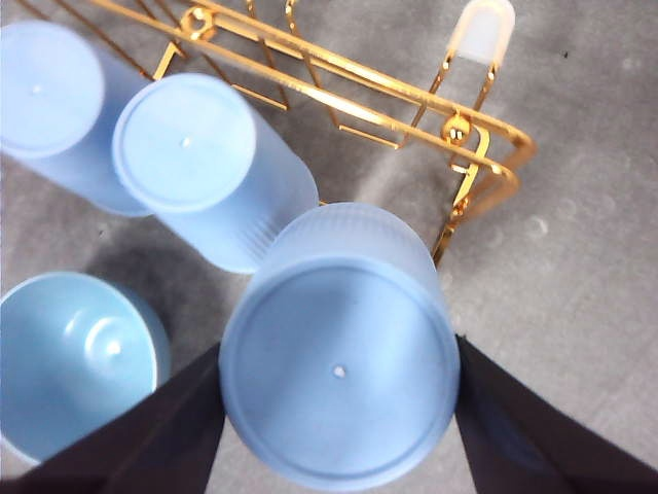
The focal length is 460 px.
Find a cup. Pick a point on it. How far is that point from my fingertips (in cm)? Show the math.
Where the fingertips would meet: at (340, 357), depth ≈ 12.3 cm
Cup: at (339, 359), depth ≈ 10.6 cm
Ahead = object depth - fingertip depth = 10.6 - 12.3 = -1.7 cm
Right of the fingertips ≈ 0.0 cm
Down from the fingertips ≈ -0.3 cm
Total distance = sqrt(ahead^2 + right^2 + down^2) = sqrt((-1.7)^2 + 0.0^2 + (-0.3)^2) = 1.7 cm
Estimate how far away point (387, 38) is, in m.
0.312
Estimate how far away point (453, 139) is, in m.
0.141
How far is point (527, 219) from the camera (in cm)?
29.9
